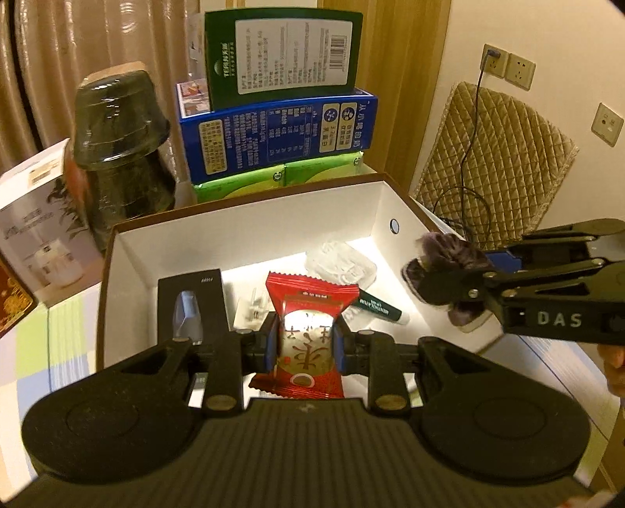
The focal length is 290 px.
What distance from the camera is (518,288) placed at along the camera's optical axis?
4.39 inches

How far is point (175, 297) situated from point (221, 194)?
157mm

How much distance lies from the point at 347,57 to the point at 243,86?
146 millimetres

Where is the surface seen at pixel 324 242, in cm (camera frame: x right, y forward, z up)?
(2.6, 41.1, 1.0)

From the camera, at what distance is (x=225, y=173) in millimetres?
372

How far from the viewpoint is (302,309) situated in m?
0.143

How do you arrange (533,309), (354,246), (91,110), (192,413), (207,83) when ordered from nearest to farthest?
(192,413) → (533,309) → (91,110) → (207,83) → (354,246)

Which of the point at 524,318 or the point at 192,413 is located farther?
the point at 524,318

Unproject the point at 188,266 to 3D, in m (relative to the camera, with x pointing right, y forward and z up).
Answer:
(-0.151, 0.351, -0.022)

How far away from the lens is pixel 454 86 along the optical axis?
2.290 ft

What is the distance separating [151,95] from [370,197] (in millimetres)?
302

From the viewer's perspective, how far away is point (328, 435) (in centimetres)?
5.0

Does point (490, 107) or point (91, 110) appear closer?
point (91, 110)

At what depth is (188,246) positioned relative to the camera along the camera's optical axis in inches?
12.97

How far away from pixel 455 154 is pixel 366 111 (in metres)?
0.554

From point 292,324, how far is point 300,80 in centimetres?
31.5

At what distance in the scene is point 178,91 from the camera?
39.0 cm

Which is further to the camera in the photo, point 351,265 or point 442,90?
point 442,90

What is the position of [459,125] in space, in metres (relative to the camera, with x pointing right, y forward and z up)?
(0.464, 0.738, 0.375)

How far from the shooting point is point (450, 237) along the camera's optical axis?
16.3 centimetres

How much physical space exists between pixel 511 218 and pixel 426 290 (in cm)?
75.2

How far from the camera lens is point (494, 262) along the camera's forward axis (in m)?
0.157

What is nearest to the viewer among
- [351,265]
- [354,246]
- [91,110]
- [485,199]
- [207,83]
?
[91,110]
